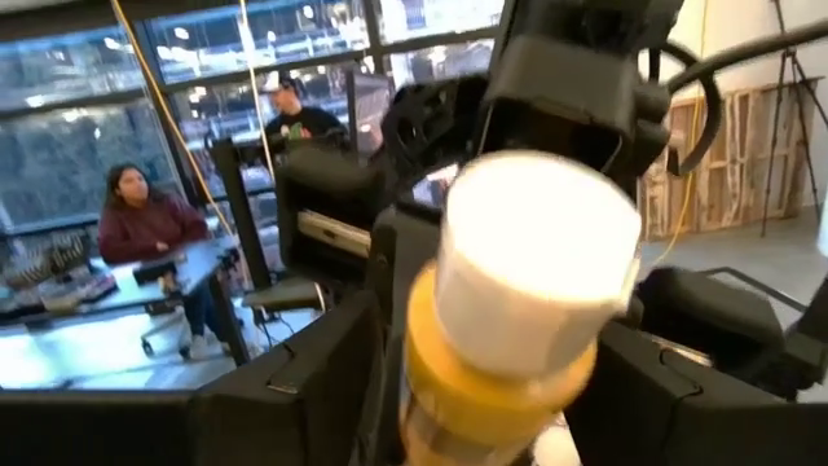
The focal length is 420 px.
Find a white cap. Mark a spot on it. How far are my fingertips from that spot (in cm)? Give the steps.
Where the fingertips would meet: at (456, 310), depth ≈ 11.0 cm
White cap: at (538, 246), depth ≈ 5.0 cm
Ahead = object depth - fingertip depth = 5.0 - 11.0 = -6.0 cm
Right of the fingertips ≈ 0.4 cm
Down from the fingertips ≈ -1.8 cm
Distance = √(ahead² + right² + down²) = √((-6.0)² + 0.4² + (-1.8)²) = 6.3 cm
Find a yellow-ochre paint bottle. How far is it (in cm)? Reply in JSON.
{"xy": [522, 290], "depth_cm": 4.7}
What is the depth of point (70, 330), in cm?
336.9
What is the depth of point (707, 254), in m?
3.065
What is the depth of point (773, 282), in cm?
260.5
